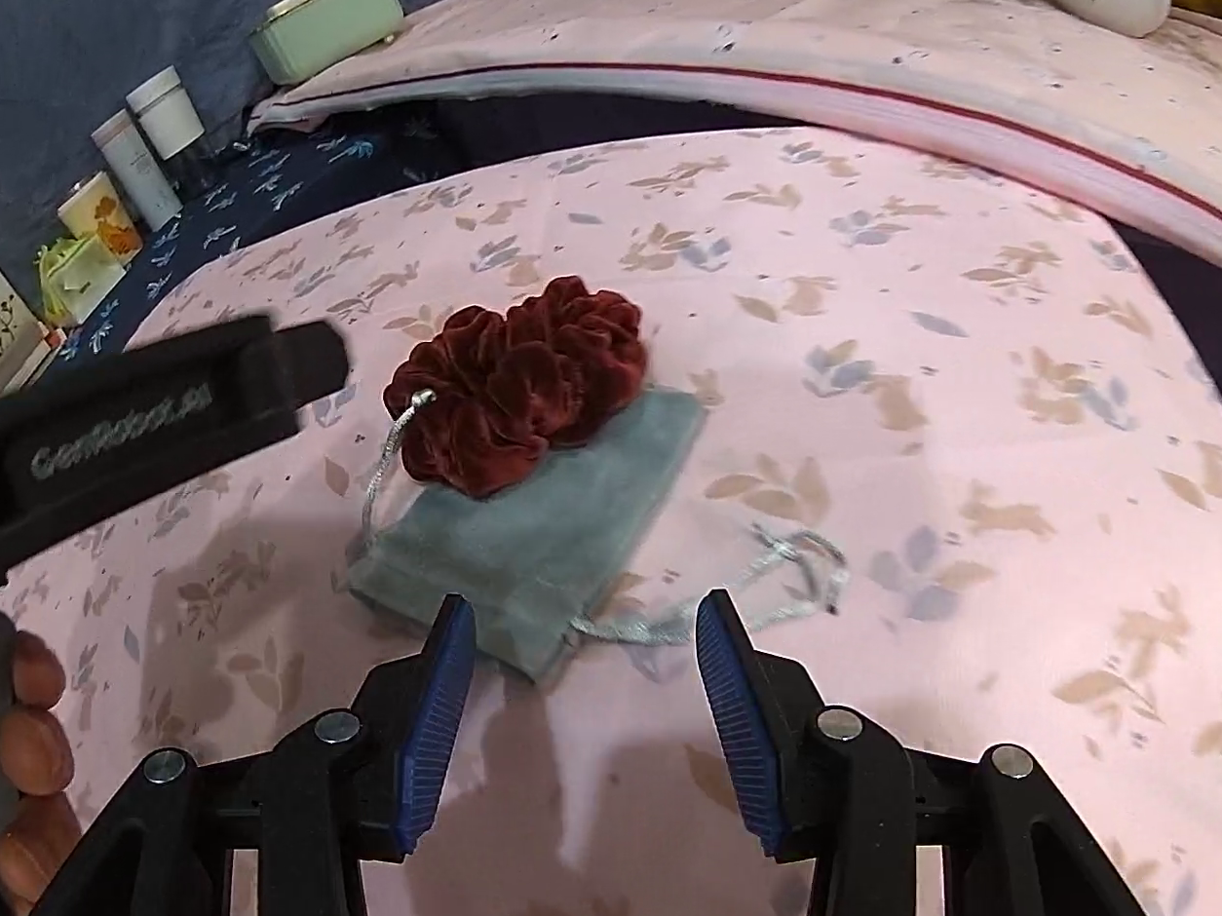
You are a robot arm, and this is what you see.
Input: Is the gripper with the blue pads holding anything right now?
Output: No, its jaws are open and nothing is held between them.
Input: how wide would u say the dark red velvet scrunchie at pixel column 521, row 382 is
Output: 3.3 inches
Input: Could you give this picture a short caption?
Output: Red scrunchie and drawstring pouch on floral cloth
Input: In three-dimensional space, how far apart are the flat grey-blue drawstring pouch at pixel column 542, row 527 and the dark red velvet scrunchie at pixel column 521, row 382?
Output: 1.6 inches
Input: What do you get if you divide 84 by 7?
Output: Dividing 84 by 7 gives 12.
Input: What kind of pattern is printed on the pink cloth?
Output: Scattered tan and grey-blue leaves
